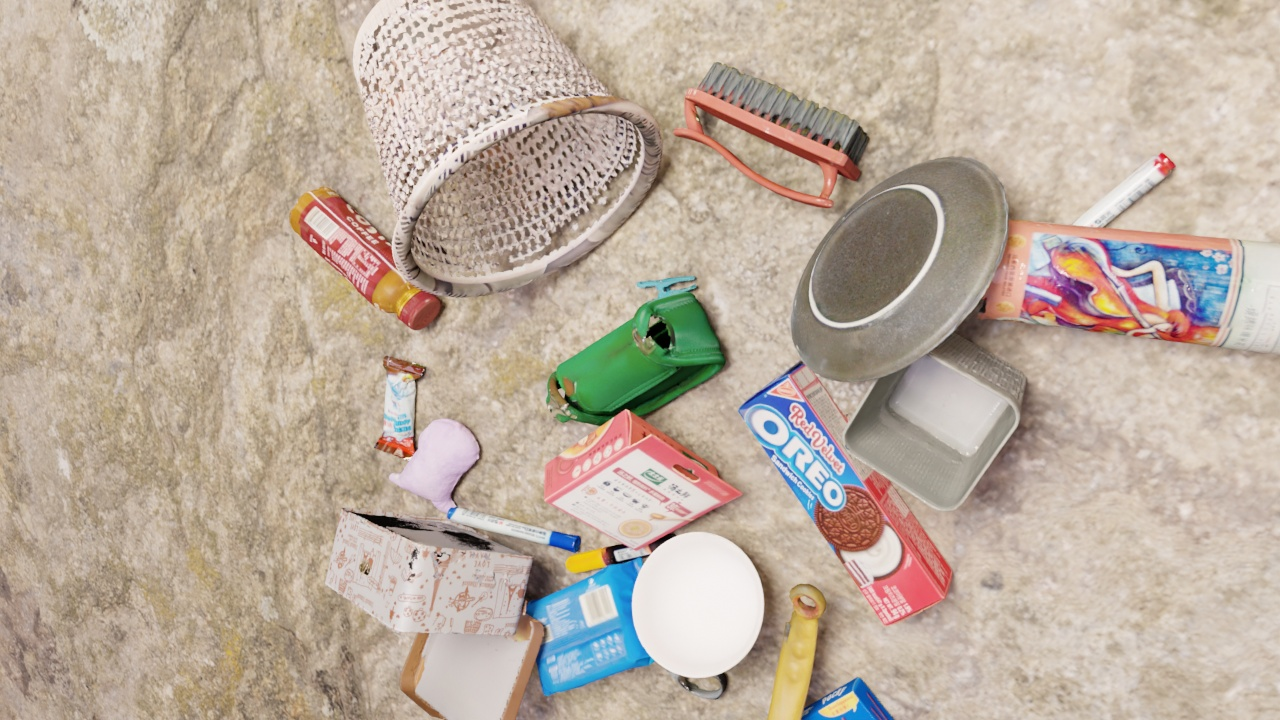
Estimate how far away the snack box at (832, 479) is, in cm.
72.4
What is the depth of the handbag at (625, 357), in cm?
75.4
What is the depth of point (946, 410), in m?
0.60
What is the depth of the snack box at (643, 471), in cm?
78.2
